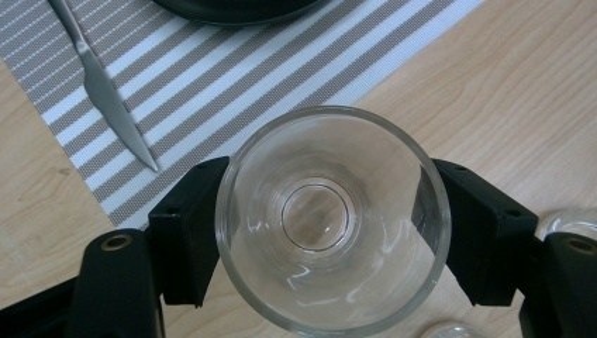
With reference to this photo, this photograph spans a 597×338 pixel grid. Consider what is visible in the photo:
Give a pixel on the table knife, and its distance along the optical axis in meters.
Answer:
(106, 88), 0.240 meters

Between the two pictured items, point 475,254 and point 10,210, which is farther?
point 10,210

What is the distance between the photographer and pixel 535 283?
2.68 inches

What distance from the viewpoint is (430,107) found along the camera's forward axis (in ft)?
0.74

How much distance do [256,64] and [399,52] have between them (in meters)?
0.11

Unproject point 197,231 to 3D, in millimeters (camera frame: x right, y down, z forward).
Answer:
(-25, 16, 77)

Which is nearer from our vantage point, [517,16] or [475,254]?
[475,254]

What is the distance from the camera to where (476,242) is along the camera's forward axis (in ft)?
0.26

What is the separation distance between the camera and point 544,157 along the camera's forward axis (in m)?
0.22

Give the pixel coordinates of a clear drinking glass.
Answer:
(331, 223)

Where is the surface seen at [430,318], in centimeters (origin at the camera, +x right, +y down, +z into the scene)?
(8.9, 10.1, 20.5)

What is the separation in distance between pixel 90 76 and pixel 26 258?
0.15m

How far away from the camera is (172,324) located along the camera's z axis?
21.3cm

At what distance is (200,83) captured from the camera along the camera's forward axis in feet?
0.79

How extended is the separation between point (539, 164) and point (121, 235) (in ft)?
0.85

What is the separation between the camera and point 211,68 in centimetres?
24.1

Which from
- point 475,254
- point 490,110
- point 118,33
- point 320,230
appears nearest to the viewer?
point 475,254

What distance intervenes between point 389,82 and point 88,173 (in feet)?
0.79

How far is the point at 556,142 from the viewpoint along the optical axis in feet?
0.71
